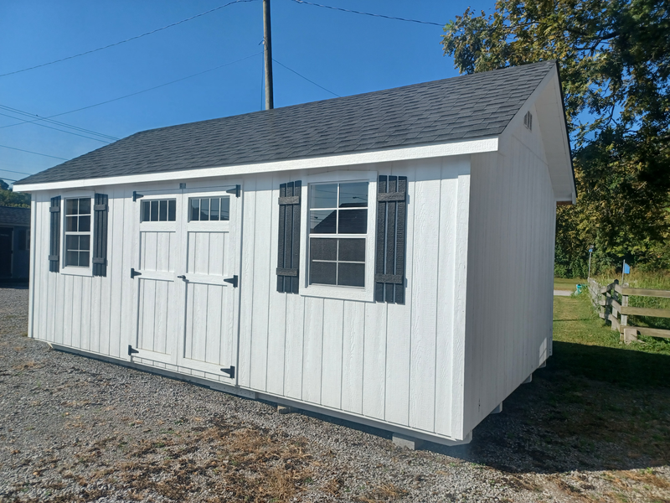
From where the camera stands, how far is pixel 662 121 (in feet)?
34.0

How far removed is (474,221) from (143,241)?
14.1 feet

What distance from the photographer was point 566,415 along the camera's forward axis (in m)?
5.23

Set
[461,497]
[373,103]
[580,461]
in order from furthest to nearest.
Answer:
[373,103] > [580,461] > [461,497]

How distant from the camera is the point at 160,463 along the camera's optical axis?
12.4 feet

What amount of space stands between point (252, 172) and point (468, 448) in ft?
11.2

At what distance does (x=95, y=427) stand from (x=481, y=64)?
11361 millimetres

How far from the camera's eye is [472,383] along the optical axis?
13.3 ft

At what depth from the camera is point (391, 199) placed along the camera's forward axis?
4254mm

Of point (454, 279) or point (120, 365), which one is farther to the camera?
point (120, 365)

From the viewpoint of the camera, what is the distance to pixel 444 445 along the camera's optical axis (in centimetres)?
432

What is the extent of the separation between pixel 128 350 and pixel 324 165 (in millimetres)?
3832

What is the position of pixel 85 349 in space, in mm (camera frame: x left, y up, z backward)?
(3595, -1403, -6895)

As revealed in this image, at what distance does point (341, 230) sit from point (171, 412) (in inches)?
101

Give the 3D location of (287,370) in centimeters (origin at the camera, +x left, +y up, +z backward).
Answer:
(48, -122, -490)

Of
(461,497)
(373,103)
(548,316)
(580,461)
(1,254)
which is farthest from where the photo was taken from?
(1,254)

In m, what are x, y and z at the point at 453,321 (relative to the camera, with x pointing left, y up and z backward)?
(-0.97, -0.57, -3.92)

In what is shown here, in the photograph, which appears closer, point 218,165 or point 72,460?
point 72,460

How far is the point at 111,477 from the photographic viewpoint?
3512 mm

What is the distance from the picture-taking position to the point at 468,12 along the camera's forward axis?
12.7 m

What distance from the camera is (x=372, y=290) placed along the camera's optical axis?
435 cm

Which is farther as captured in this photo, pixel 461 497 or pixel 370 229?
pixel 370 229

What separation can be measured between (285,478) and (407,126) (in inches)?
127
